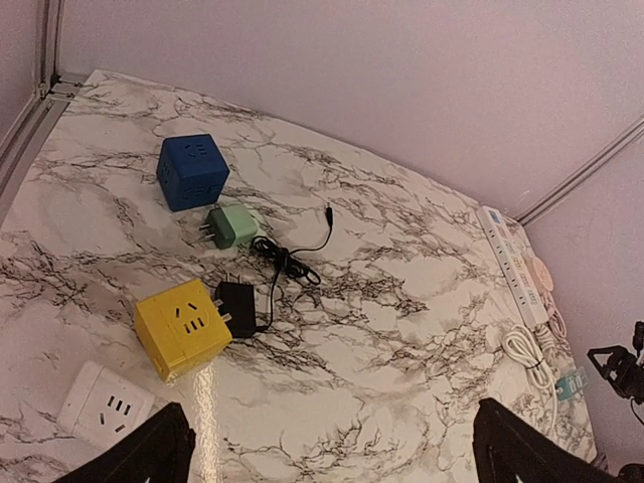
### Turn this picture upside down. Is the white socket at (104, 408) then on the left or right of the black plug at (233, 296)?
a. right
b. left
a

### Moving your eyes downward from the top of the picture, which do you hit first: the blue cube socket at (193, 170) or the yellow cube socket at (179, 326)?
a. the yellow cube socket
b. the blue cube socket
b

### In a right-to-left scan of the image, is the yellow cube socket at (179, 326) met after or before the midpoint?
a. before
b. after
b

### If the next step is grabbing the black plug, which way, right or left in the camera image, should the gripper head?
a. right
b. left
b

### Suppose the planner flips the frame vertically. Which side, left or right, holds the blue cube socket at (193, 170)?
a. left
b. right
a

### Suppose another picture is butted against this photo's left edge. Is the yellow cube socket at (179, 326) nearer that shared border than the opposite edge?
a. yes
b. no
a

